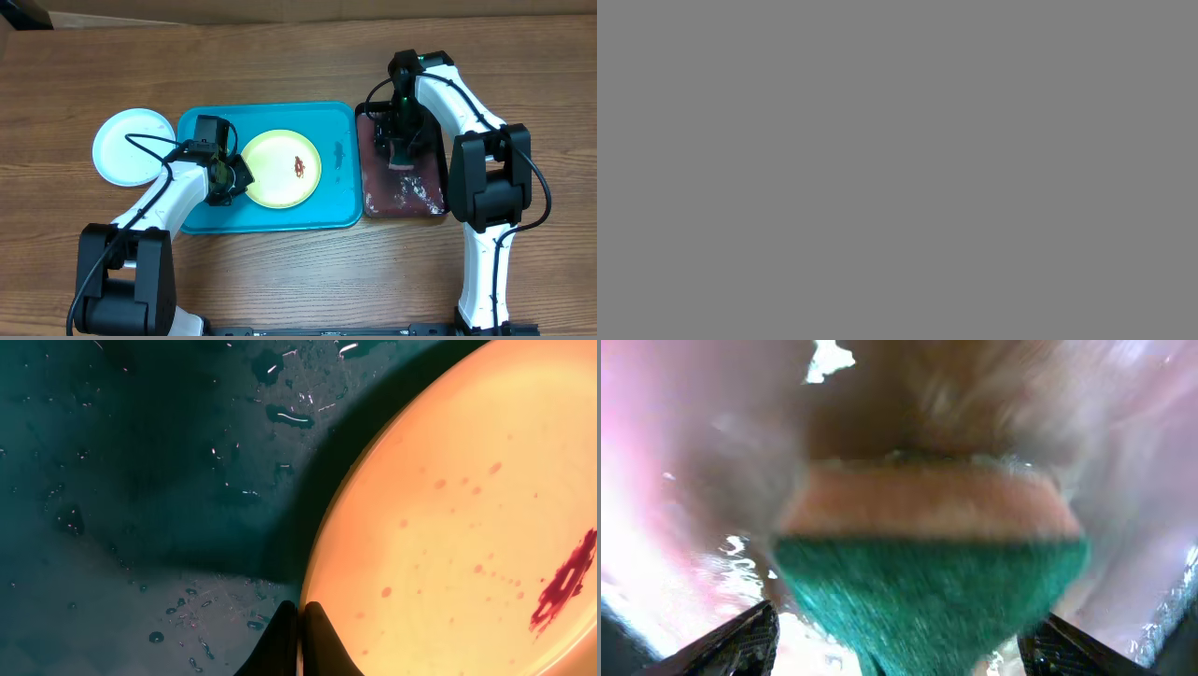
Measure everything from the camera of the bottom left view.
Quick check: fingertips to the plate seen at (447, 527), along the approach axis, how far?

0.023 m

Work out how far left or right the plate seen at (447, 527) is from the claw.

0.053 m right

